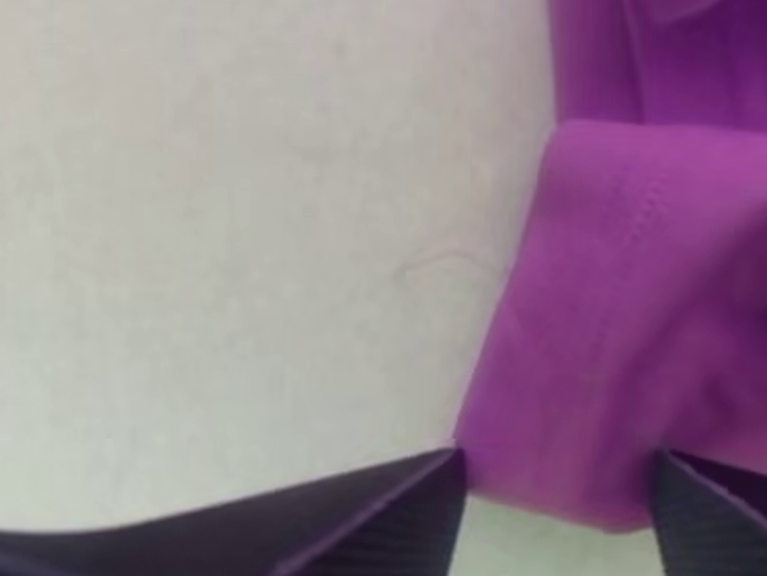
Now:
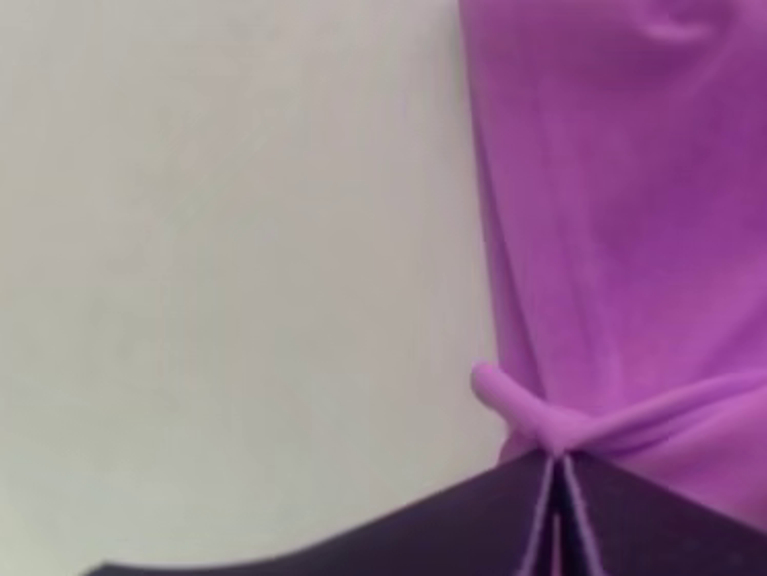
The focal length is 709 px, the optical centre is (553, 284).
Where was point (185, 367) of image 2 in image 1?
out of view
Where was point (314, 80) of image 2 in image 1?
out of view
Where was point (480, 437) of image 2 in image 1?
out of view
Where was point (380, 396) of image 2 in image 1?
out of view
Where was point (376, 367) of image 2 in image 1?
out of view
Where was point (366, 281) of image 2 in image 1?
out of view
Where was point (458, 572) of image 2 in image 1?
on the gripper
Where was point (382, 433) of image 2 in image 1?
out of view
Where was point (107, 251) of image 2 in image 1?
out of view
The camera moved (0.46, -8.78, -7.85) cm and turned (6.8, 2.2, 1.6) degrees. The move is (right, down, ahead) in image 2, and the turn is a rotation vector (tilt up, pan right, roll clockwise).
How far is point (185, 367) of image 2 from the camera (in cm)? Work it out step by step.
In image 1: out of view, so can't triangulate
Estimated depth ≈ 20.1 cm
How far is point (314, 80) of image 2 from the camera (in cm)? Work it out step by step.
In image 1: out of view, so can't triangulate
Estimated depth ≈ 20.3 cm
